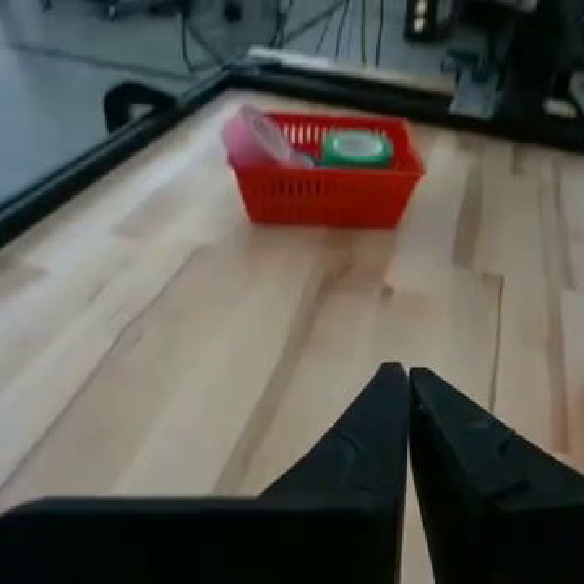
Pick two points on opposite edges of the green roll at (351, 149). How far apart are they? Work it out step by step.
Actual size: about 6.2 cm
Edges: (322, 149), (393, 149)
Size in pixels = 393 - 322 = 71 px
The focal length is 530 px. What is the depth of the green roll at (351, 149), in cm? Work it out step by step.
Depth = focal length * actual size / size in pixels = 530 * 6.2 / 71 = 46.3 cm
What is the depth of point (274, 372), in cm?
31.9
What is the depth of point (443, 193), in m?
0.515
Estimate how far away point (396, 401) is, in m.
0.088
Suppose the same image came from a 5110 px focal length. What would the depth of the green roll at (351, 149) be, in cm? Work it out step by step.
Depth = focal length * actual size / size in pixels = 5110 * 6.2 / 71 = 446.2 cm
